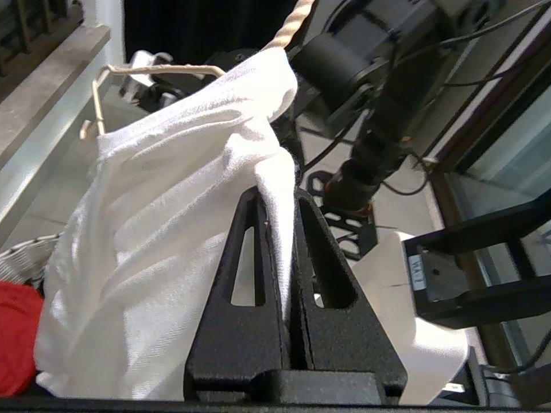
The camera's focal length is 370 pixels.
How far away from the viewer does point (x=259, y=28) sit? 76.6 cm or so.
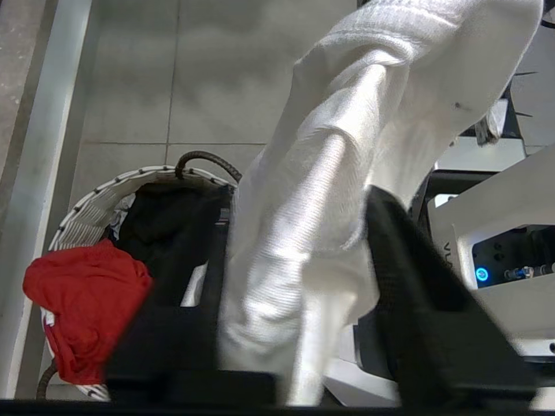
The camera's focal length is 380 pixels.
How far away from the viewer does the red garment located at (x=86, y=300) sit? 51.4 cm or so.
